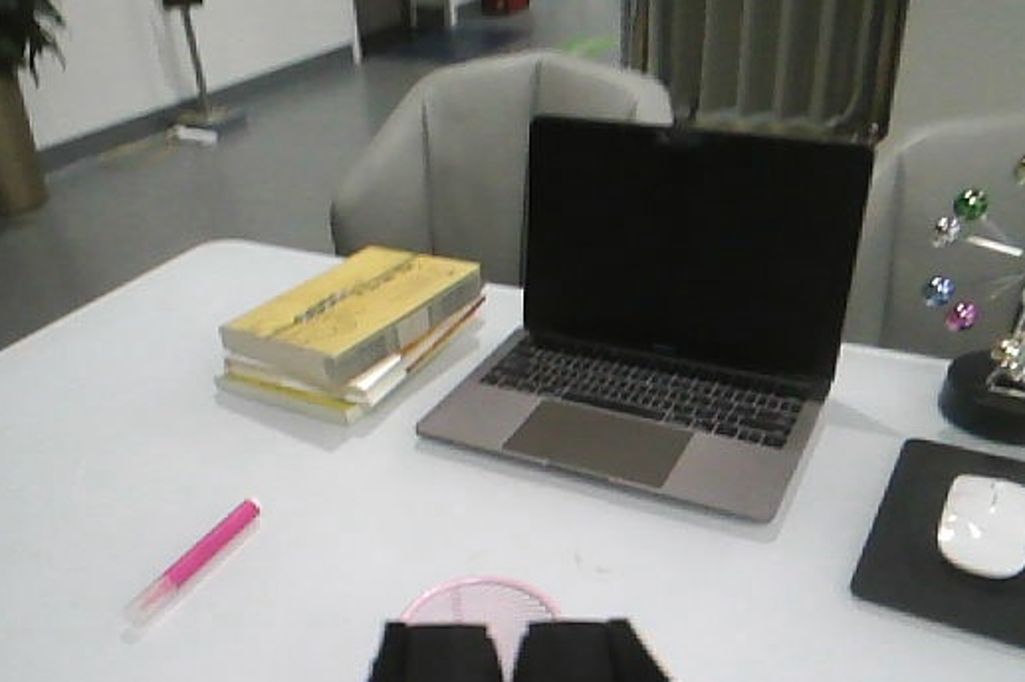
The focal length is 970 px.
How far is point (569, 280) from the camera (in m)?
0.923
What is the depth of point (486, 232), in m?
1.349
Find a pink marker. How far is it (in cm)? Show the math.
Position in the image: (143, 611)
Edges: (130, 624), (253, 500)
Size in pixels = √((253 - 130)² + (624 - 500)²) = 175 px
True size ≈ 12.5 cm
Depth = focal length · true size / size in pixels = 970 · 12.5 / 175 = 69.3 cm
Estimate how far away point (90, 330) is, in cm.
103.4
